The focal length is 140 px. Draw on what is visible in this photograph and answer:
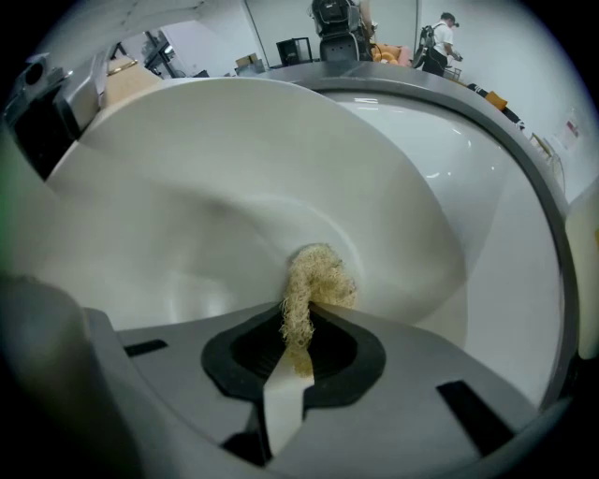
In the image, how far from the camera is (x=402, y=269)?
11.3 centimetres

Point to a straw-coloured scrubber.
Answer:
(314,281)

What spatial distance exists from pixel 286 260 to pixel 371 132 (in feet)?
0.46

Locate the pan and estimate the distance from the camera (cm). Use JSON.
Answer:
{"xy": [234, 167], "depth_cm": 11.3}

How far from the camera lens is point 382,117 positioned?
0.311 feet

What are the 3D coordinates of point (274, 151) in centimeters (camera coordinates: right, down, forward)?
(-2.1, -7.1, 11.0)

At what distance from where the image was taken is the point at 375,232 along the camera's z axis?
0.12 m

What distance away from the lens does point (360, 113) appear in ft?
0.32

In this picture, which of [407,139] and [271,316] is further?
[407,139]

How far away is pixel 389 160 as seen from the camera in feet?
0.35

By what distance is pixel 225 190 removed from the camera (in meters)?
0.12

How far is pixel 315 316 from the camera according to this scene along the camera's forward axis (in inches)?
3.33

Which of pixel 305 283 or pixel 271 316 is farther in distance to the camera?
pixel 305 283

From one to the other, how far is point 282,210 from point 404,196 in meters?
0.11

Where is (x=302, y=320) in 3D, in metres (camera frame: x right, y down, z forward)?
(0.003, 0.060, 0.089)

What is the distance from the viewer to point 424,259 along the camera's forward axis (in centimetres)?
10.5

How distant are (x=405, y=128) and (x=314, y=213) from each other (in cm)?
12.1
